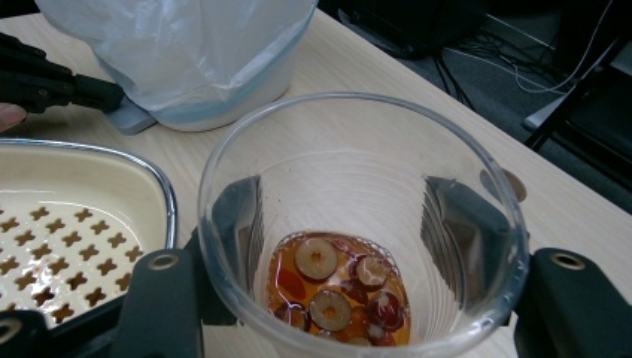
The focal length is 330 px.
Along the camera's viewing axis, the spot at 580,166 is one hundred thirty-three centimetres out.
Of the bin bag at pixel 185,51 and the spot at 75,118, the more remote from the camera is the spot at 75,118.
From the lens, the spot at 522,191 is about thirty-four centimetres away.
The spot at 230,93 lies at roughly twenty-eight centimetres from the camera.
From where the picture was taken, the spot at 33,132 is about thirty centimetres away.
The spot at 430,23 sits one hundred fifty-one centimetres from the camera.
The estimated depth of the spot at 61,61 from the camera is thirty-seven centimetres.
